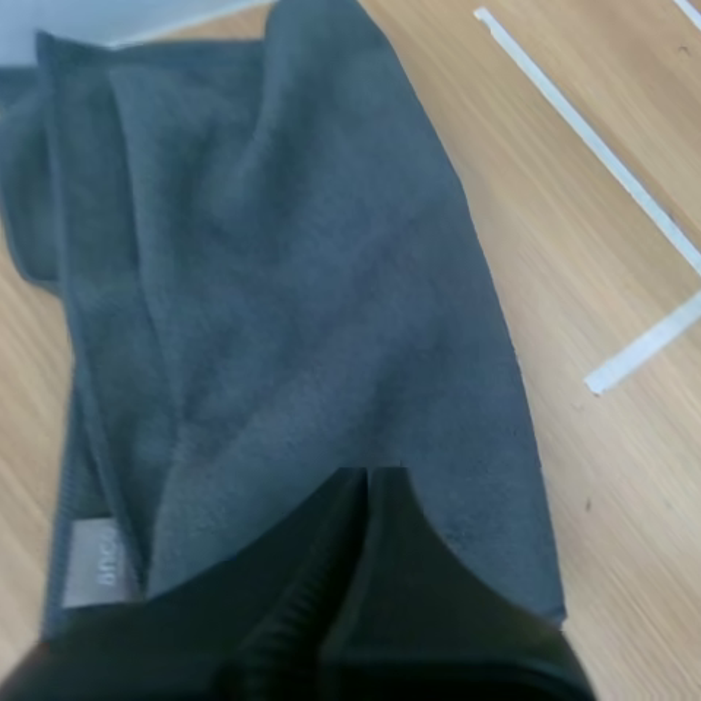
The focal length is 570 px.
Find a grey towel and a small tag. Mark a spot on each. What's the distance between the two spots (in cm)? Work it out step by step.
Grey towel: at (240, 212), depth ≈ 26.3 cm
Small tag: at (97, 565), depth ≈ 21.6 cm
Gap in the image plane ≈ 15.2 cm
Depth gap = 26.3 - 21.6 = 4.7 cm
Total distance = √(gap in the image plane² + depth gap²) = √(15.2² + 4.7²) = 15.9 cm
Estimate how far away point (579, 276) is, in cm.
32.5
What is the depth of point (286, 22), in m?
0.277
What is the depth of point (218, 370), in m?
0.234
